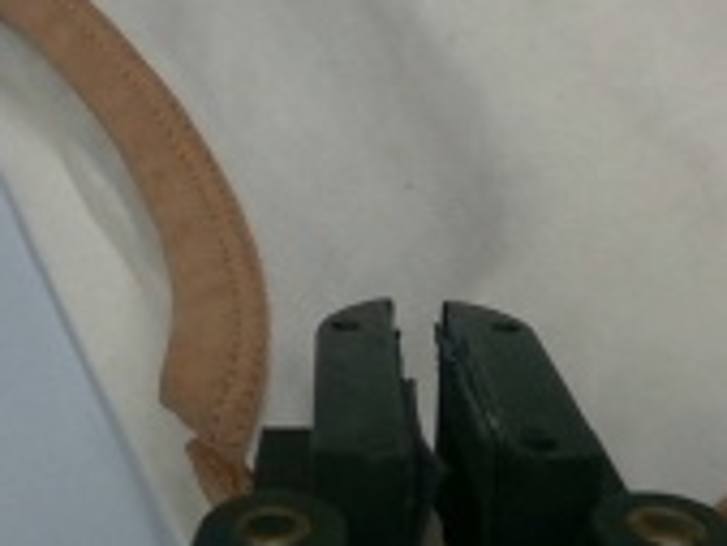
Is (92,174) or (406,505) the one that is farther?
(92,174)

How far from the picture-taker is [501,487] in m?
0.076

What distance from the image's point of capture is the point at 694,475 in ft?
0.432

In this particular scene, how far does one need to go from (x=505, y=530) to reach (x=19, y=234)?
4.18 inches

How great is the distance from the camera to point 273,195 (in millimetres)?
155

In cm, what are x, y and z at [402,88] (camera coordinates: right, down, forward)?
(0.7, -3.2, 16.5)

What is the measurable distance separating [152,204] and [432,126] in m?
0.049

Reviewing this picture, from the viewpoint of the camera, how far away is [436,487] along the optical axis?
0.092 metres

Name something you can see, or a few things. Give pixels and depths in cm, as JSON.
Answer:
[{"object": "tan binding", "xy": [191, 242], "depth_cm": 14.5}]

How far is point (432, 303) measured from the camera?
5.58 inches

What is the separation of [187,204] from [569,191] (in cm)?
6.2

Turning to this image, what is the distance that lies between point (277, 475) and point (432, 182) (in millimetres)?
82

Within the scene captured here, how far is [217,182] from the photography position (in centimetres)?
15.0

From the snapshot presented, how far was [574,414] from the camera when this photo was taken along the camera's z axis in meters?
0.082

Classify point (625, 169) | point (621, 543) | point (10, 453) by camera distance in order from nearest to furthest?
point (621, 543) < point (10, 453) < point (625, 169)

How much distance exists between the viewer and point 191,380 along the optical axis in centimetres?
12.7

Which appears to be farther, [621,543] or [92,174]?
[92,174]

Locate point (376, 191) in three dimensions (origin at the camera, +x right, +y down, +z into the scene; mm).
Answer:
(2, -13, 155)
